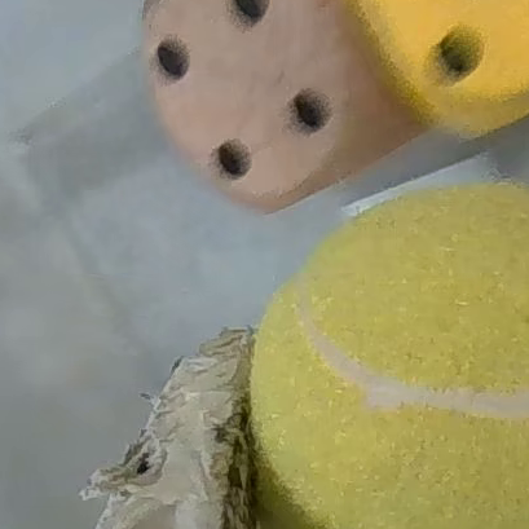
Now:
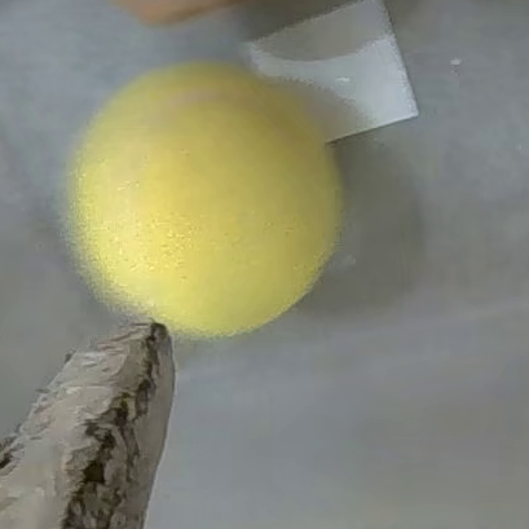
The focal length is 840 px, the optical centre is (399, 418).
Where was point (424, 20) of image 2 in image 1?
out of view
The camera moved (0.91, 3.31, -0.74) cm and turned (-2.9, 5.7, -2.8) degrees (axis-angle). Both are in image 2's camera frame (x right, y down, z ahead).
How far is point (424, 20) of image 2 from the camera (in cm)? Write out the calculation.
Match in image 1: out of view, so can't triangulate
Depth ≈ 22.0 cm
